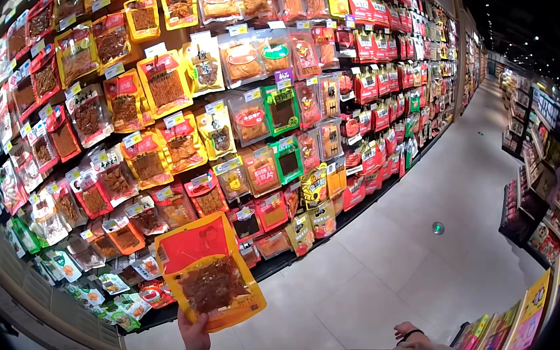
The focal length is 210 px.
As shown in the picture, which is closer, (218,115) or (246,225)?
(218,115)

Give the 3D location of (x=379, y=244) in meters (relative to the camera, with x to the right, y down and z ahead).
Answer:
(0.864, 0.601, 1.558)

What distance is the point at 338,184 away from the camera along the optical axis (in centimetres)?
154.2

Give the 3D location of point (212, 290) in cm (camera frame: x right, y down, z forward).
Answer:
(-13.7, 24.1, 36.4)

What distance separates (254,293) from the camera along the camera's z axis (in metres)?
0.395

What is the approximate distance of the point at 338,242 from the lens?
1687mm

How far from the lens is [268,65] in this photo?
851mm

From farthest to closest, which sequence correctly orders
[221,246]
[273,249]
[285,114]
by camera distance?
1. [273,249]
2. [285,114]
3. [221,246]

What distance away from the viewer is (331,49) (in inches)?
39.74

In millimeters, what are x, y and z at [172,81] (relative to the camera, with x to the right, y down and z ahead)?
(-420, -367, 669)

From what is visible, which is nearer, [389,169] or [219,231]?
[219,231]

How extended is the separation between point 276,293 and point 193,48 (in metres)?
1.662

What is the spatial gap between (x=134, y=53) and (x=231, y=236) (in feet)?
2.542

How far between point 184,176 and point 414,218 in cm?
204.8

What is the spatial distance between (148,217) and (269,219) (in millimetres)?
748

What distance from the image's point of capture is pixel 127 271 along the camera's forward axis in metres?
0.921

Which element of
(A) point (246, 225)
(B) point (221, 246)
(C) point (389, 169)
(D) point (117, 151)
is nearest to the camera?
(B) point (221, 246)

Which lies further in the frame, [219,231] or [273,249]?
[273,249]

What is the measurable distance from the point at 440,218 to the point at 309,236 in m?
1.582

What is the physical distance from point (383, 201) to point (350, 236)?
0.609 metres

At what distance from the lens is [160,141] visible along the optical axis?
30.14 inches

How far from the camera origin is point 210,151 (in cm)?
93.1

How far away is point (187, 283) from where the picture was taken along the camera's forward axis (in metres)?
0.357
